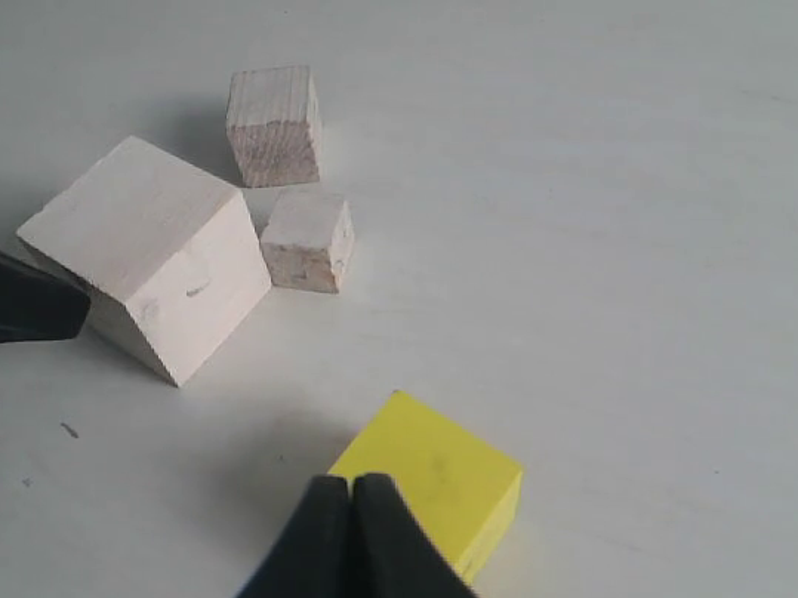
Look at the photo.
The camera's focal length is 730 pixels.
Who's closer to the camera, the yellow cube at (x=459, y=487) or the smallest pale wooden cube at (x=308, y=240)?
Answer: the yellow cube
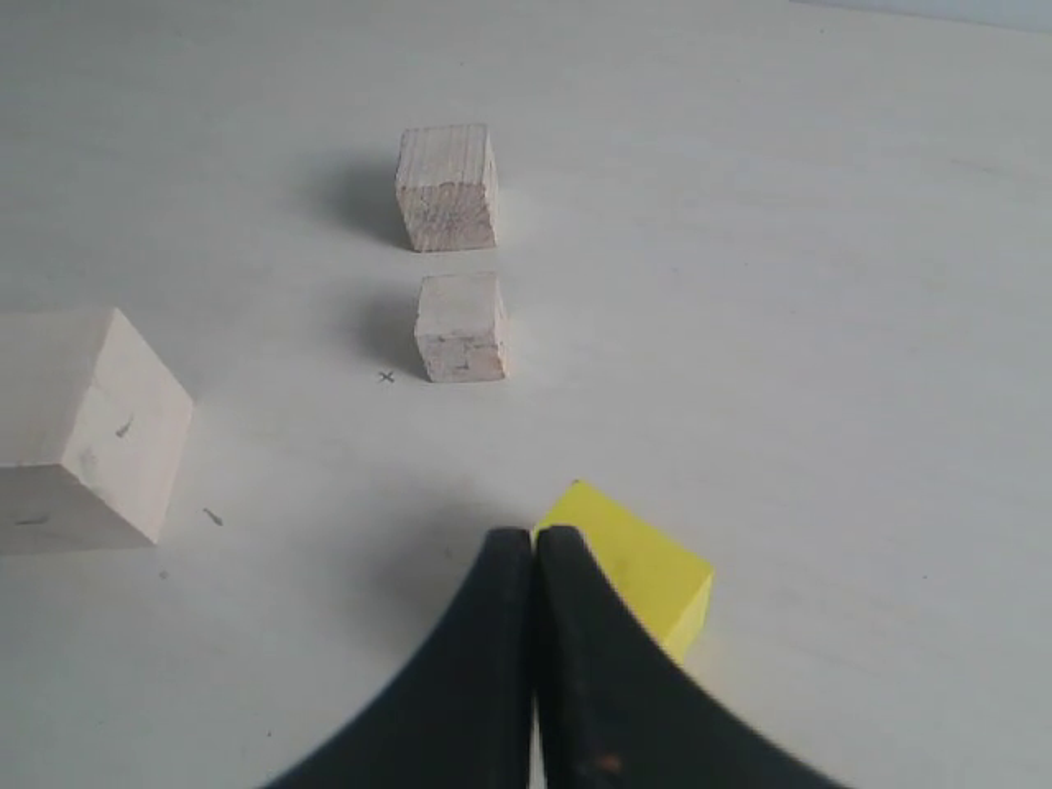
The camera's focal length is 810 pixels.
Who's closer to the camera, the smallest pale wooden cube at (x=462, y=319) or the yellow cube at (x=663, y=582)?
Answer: the yellow cube
